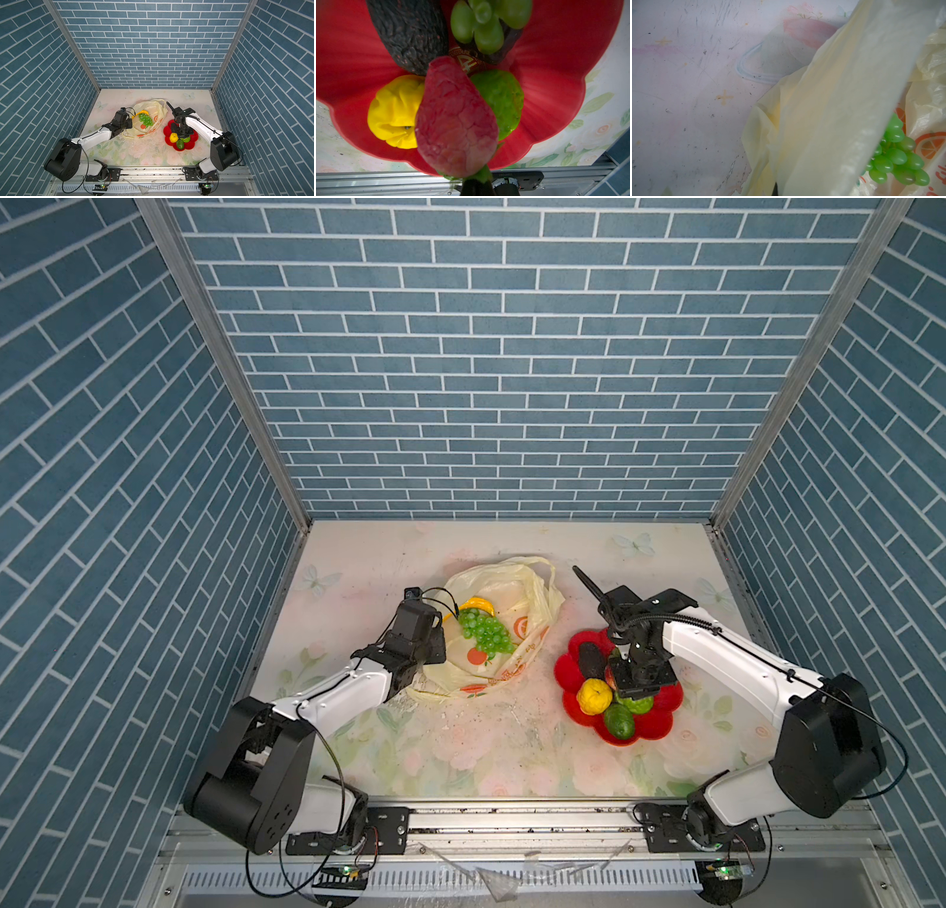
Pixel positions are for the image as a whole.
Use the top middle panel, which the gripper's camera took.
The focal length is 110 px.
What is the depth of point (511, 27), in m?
0.068
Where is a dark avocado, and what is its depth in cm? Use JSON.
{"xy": [411, 34], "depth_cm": 7.1}
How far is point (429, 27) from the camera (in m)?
0.072
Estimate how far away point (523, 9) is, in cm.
6.2
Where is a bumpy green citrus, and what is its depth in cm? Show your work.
Location: (501, 101)
Edges: (489, 70), (516, 127)
Apparent size = √((516 − 489)² + (127 − 70)²) = 63 px
Actual size ≈ 6.0 cm
Distance = focal length × actual size ÷ apparent size = 110 × 6.0 ÷ 63 = 10.5 cm
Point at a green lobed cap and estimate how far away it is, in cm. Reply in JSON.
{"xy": [486, 25], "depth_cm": 6.7}
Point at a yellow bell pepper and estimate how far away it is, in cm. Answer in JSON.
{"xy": [394, 111], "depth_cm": 8.8}
